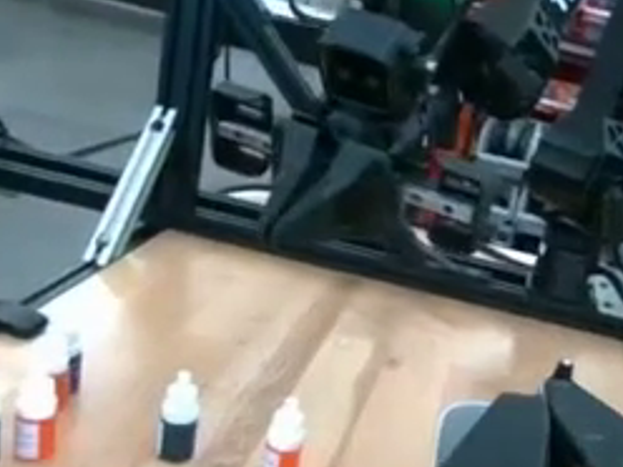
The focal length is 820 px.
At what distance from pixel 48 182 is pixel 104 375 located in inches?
12.80

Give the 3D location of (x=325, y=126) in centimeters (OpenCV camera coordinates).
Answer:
(1.0, -6.2, 48.5)

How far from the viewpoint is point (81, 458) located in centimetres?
43.6

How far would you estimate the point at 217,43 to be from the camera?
0.720 metres

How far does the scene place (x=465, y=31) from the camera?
1.742 ft

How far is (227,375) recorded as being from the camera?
0.535m

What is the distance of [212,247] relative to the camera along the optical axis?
2.438 ft

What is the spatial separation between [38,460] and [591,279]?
1.574 ft

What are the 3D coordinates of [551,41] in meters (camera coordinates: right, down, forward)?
(0.168, -0.135, 0.555)

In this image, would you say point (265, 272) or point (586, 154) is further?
point (265, 272)

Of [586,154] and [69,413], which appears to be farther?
[586,154]

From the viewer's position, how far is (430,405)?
1.739ft

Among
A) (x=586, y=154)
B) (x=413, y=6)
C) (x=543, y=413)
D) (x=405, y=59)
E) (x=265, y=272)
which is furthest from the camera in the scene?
(x=265, y=272)

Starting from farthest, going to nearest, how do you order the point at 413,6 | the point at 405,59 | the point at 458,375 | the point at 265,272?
the point at 265,272
the point at 458,375
the point at 413,6
the point at 405,59

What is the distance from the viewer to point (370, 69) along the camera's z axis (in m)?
0.454

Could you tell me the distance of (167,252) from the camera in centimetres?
71.4

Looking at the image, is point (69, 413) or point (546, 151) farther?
point (546, 151)

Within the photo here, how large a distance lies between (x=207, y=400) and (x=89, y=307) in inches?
5.47

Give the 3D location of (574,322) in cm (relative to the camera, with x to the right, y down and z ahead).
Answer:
(23.2, 7.8, 68.9)

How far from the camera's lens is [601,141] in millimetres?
641

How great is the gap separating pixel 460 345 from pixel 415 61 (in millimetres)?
253

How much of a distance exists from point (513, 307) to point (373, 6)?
0.320 m
